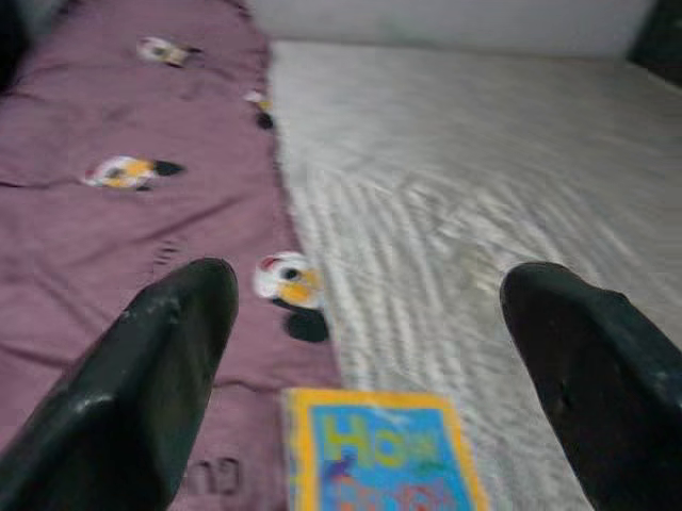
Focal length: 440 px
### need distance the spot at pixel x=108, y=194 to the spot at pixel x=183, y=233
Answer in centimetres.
Roughly 14.2 centimetres in a straight line.

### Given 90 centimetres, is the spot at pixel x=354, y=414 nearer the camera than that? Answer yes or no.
yes

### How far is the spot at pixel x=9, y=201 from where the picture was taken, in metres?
About 0.576 metres from the camera.

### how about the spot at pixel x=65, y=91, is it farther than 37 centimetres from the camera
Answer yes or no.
yes

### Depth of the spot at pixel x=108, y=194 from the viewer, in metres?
It's 0.597 metres away.

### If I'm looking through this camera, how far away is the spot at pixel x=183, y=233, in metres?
I'd estimate 0.553 metres.

